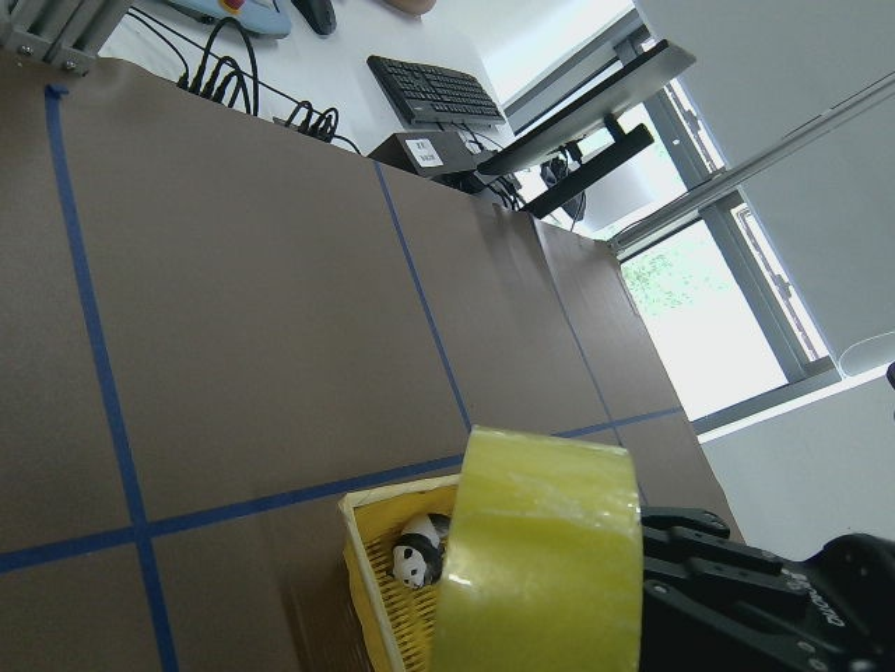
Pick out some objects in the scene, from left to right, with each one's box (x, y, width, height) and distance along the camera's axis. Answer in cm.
yellow plastic basket: [340, 475, 119, 197], 52.8 cm
black keyboard: [366, 56, 137, 69], 125.8 cm
black box: [369, 130, 108, 48], 108.0 cm
panda toy: [389, 514, 61, 75], 53.6 cm
computer monitor: [477, 41, 218, 134], 99.7 cm

